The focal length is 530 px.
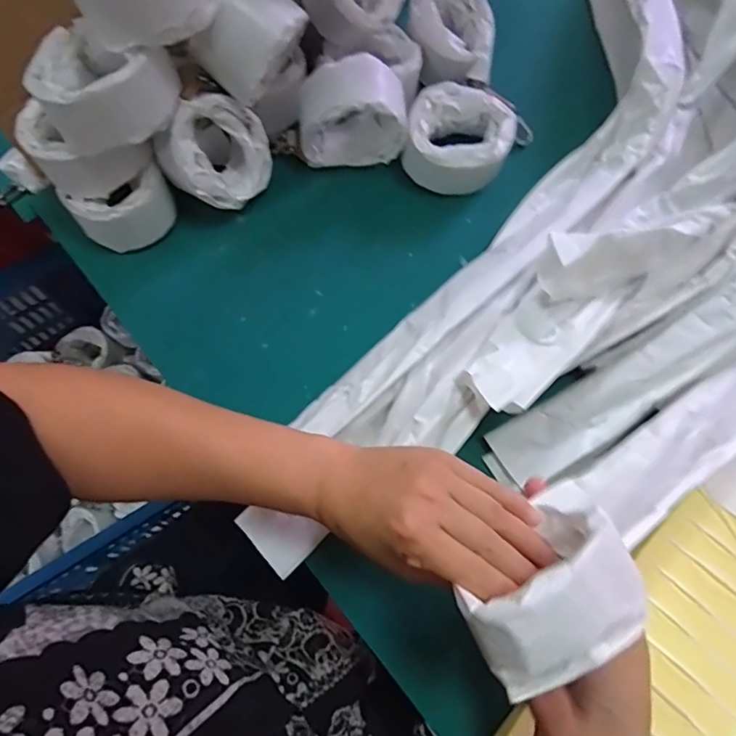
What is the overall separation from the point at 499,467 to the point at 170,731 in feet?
0.927

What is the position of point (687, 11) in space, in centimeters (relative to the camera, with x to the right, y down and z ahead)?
(34.7, -38.8, 57.3)

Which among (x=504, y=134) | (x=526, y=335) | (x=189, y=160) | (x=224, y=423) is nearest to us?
(x=224, y=423)

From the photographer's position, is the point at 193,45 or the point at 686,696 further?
the point at 193,45

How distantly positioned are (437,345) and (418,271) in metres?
0.107

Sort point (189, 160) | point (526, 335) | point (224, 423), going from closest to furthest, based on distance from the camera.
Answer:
point (224, 423), point (526, 335), point (189, 160)

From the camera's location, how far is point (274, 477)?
0.321m

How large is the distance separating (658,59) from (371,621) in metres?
0.550

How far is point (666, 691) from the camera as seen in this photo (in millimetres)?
358

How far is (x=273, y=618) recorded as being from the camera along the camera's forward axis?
45.2 cm

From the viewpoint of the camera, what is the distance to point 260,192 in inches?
19.71

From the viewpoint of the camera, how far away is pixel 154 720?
217 millimetres

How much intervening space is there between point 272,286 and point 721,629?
1.442 ft

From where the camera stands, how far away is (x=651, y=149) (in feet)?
1.562

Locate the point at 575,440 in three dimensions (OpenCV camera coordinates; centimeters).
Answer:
(15.9, 5.6, 40.5)

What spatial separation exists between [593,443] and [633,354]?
7.8 cm

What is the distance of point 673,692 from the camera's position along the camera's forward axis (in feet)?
1.168

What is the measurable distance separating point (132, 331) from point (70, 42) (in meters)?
0.233

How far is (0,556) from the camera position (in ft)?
0.796

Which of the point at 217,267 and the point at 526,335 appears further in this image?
the point at 217,267

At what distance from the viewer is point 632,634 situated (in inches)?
9.99

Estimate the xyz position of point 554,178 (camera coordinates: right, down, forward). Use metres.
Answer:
(0.172, -0.175, 0.488)
